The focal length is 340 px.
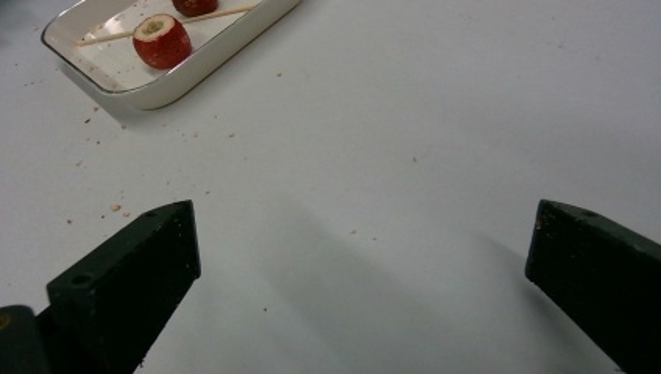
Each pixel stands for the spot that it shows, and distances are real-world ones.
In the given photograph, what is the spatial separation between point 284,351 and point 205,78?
0.154 meters

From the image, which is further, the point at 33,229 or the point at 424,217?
the point at 33,229

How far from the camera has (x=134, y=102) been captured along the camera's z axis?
176mm

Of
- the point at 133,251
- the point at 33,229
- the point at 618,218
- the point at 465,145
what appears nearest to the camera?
the point at 133,251

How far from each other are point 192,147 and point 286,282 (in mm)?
88

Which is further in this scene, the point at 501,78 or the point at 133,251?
the point at 501,78

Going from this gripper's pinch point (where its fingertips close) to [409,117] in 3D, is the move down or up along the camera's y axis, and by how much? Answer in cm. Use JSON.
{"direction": "up", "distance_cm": 3.8}

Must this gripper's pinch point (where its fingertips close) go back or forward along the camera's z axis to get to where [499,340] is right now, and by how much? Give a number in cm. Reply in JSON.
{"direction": "back", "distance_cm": 1.9}

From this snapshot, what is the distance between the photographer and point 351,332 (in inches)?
4.05

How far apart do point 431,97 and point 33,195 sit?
19.9 cm

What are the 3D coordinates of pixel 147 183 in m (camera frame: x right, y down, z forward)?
(-0.084, -0.002, 0.157)

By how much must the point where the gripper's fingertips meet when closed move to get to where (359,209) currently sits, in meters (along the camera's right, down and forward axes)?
(0.002, 0.000, 0.014)

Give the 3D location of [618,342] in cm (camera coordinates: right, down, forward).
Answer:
(5.5, 2.9, 6.4)

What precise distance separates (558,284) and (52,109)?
271mm

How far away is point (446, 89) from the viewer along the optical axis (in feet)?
0.492

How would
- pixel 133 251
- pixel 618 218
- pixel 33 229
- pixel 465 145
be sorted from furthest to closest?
pixel 33 229 > pixel 465 145 > pixel 618 218 > pixel 133 251

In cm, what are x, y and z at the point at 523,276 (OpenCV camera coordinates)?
(5.9, 2.7, 10.2)

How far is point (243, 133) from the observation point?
0.162 meters

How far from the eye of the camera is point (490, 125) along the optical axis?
5.30 inches

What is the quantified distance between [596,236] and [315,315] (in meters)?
0.077

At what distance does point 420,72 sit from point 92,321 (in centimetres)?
15.3

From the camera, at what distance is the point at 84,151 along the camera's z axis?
0.179 metres

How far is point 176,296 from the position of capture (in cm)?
7.8

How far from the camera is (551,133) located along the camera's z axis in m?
0.127

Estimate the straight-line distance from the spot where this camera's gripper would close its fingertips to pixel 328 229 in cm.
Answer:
1.7

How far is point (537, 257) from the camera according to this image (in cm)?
8.2

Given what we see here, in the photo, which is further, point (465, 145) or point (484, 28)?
point (484, 28)
